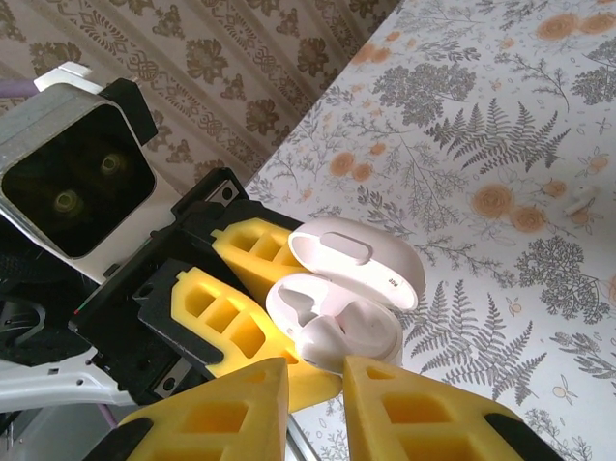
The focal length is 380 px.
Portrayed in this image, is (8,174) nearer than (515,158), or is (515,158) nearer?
(8,174)

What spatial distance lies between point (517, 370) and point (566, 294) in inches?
3.12

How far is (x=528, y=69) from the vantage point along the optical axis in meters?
0.442

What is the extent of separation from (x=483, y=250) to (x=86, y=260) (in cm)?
35.4

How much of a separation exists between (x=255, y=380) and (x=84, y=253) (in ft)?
0.270

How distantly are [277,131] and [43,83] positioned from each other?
0.596 m

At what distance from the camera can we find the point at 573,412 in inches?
11.42

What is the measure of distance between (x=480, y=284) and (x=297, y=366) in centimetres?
31.1

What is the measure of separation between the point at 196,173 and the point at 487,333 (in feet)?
1.729

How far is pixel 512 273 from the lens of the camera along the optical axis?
1.171ft

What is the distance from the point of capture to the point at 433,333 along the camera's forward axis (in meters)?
0.374

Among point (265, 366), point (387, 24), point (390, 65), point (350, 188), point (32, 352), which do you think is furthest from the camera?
point (387, 24)

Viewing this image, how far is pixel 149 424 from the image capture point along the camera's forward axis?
6.2cm

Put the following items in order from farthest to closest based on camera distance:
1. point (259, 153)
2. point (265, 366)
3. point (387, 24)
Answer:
point (259, 153) > point (387, 24) > point (265, 366)

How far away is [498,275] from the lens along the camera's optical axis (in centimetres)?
36.3

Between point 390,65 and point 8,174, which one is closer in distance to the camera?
point 8,174

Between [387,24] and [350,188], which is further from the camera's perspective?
[387,24]

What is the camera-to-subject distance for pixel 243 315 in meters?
0.124

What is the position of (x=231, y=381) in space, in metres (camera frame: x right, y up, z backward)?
(-0.016, -0.031, -0.078)

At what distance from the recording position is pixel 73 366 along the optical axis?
1.117 feet

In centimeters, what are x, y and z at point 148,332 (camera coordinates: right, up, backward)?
(-6.5, -4.2, -15.4)

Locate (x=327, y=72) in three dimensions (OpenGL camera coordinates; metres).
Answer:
(0.037, 0.298, -0.712)

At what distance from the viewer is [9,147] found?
101mm
